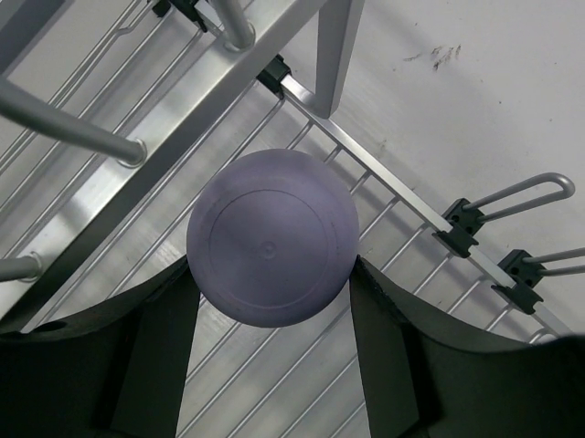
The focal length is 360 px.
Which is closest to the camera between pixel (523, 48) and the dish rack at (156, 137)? the dish rack at (156, 137)
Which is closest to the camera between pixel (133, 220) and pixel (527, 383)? pixel (527, 383)
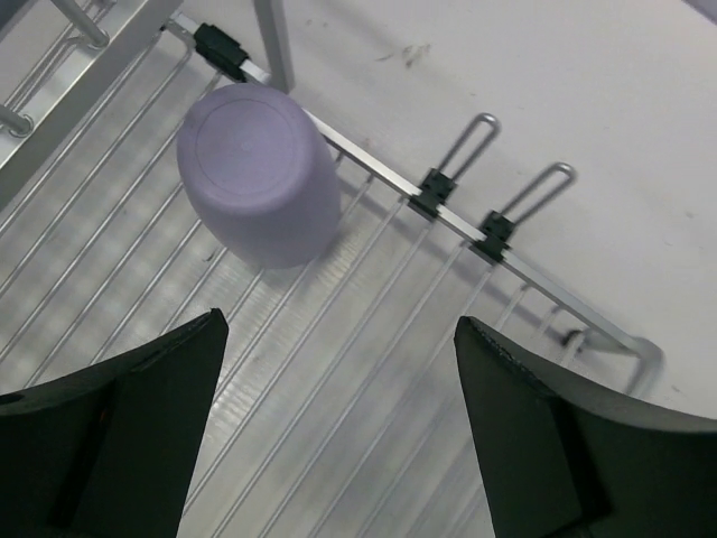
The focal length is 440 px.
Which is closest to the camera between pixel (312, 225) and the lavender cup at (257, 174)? the lavender cup at (257, 174)
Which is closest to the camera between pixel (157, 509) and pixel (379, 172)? pixel (157, 509)
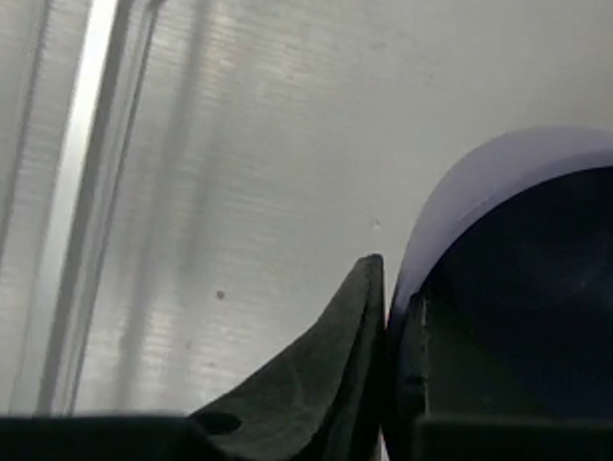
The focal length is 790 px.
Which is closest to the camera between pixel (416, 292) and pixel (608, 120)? pixel (416, 292)
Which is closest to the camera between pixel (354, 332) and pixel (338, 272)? pixel (354, 332)
